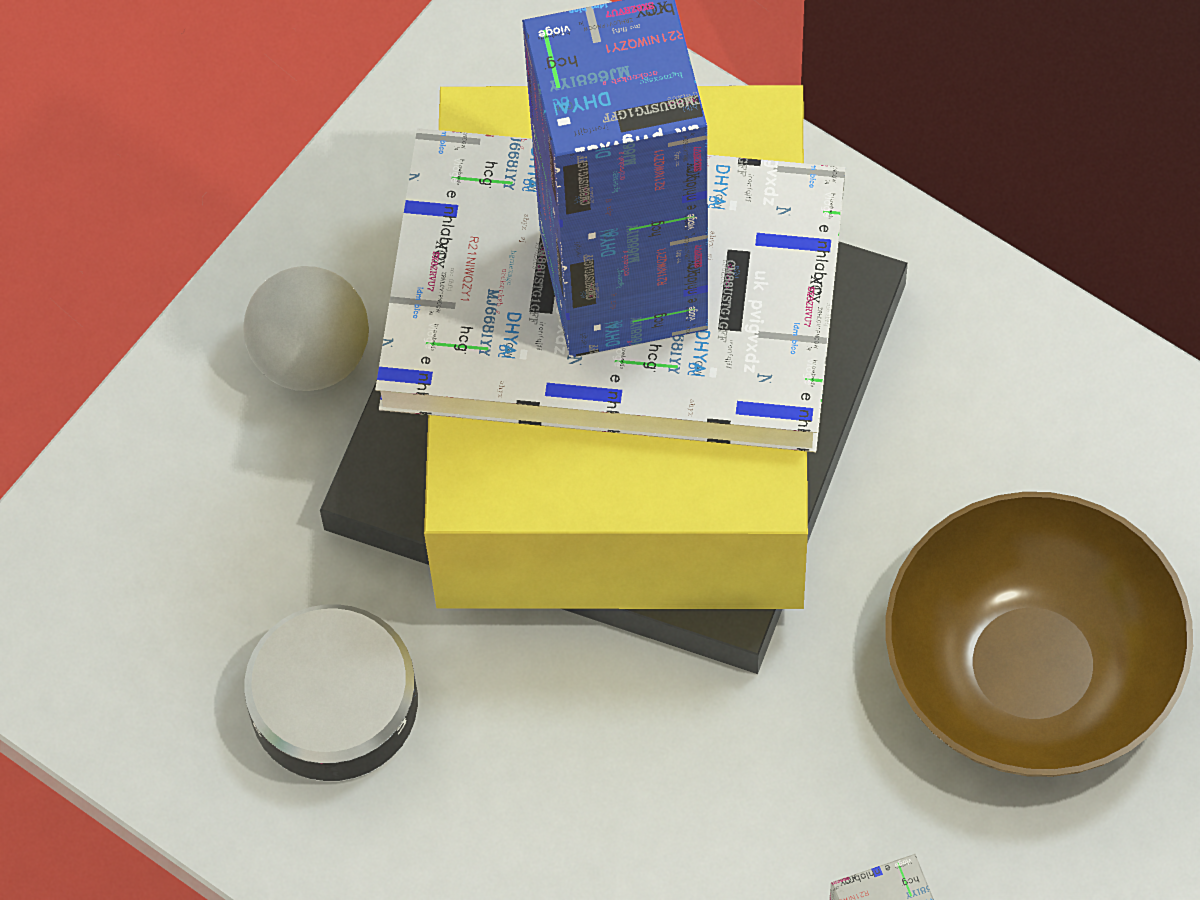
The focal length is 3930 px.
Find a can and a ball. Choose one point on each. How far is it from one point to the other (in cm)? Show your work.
Can: at (331, 692), depth ≈ 195.4 cm
Ball: at (306, 328), depth ≈ 201.1 cm
Gap across the image ≈ 18.3 cm
Depth gap = 201.1 - 195.4 = 5.7 cm
Total distance = √(gap across the image² + depth gap²) = √(18.3² + 5.7²) = 19.2 cm
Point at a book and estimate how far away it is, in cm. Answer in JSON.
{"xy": [510, 332], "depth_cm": 191.5}
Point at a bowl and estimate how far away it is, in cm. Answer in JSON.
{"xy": [1039, 633], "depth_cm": 199.1}
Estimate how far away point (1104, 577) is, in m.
1.991
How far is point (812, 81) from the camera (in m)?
2.867
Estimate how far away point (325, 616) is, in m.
1.972
